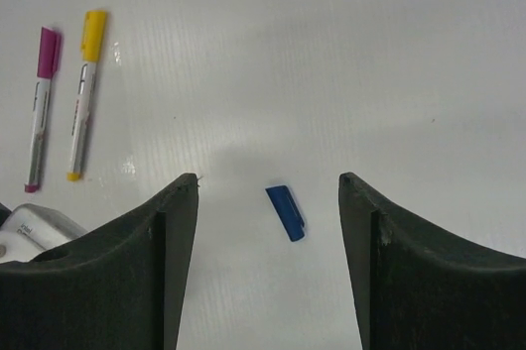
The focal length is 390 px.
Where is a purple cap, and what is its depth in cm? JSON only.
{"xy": [51, 38], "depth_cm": 31.8}
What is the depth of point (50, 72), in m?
0.324
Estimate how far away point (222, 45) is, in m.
0.286
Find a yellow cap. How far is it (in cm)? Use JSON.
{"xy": [95, 18], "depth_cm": 30.6}
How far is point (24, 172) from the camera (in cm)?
34.2
